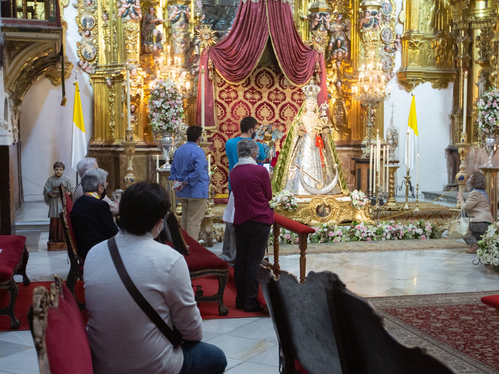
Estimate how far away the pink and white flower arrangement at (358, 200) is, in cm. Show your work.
Opposite edges: (359, 190), (359, 209)
Real size: about 30.0 cm
Apparent size = 209 - 190 = 19 px
Focal length: about 630 px
Distance = focal length * real size / apparent size = 630 * 30.0 / 19 = 994.7 cm
